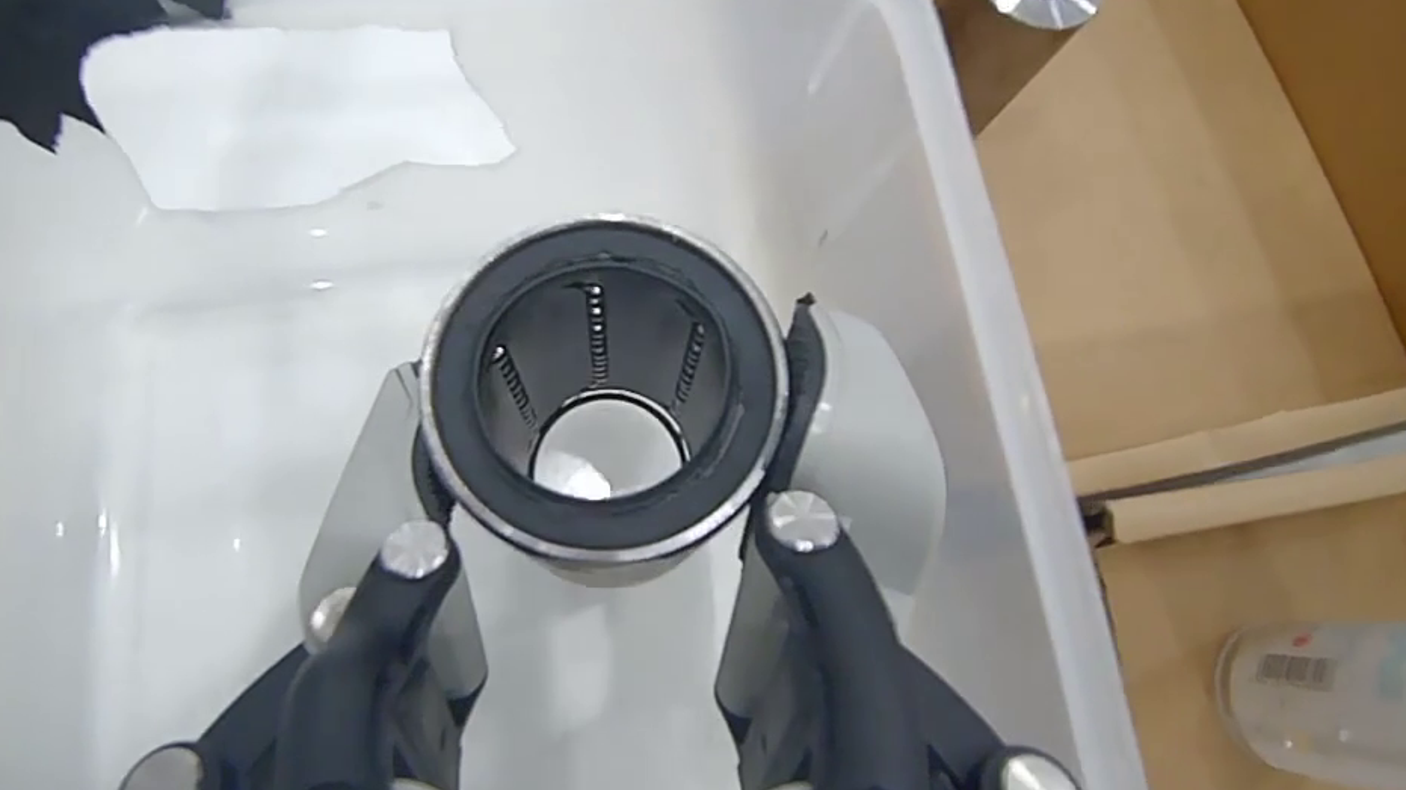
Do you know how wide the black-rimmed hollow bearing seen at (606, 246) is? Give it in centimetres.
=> 5.1cm
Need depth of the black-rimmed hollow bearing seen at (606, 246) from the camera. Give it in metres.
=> 0.111m
